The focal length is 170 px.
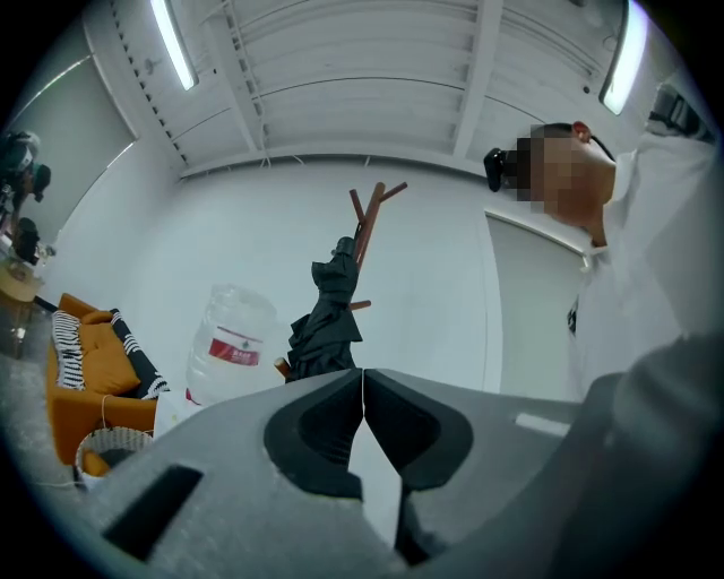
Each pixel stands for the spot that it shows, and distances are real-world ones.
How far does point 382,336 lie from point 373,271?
1.072ft

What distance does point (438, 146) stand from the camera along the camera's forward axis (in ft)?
3.740

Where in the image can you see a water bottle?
(232, 354)

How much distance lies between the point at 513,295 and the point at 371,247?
38.95 inches

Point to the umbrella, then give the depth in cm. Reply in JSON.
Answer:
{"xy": [326, 322], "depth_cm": 24.0}

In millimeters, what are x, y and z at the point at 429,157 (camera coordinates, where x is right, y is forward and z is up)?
(538, 1133, 1042)

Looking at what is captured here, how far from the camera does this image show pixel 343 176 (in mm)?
1282

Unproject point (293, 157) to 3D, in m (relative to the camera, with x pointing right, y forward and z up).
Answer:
(-0.730, 1.489, 1.373)

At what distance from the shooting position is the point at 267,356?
68.7cm

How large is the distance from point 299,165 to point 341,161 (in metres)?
0.424

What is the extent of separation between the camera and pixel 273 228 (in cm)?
104.3

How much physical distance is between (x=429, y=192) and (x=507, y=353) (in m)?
1.209

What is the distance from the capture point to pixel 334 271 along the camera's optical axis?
0.933ft

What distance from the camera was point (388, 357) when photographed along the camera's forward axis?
0.680 m

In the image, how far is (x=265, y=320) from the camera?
0.616 meters

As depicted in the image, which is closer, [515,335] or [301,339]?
[301,339]

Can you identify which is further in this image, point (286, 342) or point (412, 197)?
point (412, 197)

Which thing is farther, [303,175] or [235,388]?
[303,175]

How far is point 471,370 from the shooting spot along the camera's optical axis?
0.634m
